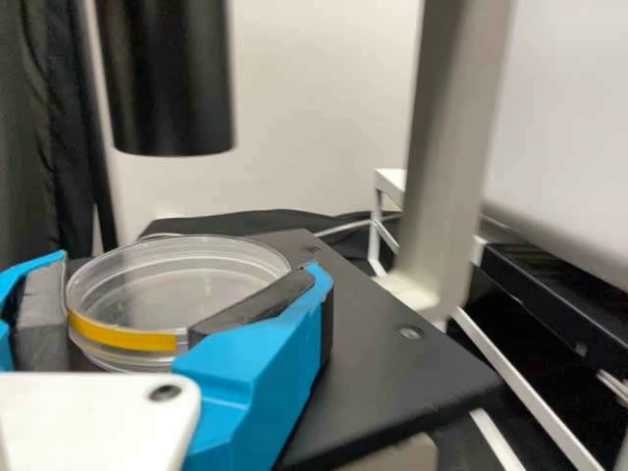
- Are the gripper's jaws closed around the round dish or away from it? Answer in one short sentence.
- The jaws are positioned around the dish, one on each side.
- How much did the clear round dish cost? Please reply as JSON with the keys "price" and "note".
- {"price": null, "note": "The photo can't show what the dish cost."}
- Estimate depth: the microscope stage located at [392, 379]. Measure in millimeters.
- 163 mm
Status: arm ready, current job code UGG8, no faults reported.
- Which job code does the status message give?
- UGG8
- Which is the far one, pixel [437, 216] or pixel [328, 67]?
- pixel [328, 67]
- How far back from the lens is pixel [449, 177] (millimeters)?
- 223 mm
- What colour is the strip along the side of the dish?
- Yellow-orange
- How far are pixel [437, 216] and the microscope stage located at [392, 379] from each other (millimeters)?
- 103 mm
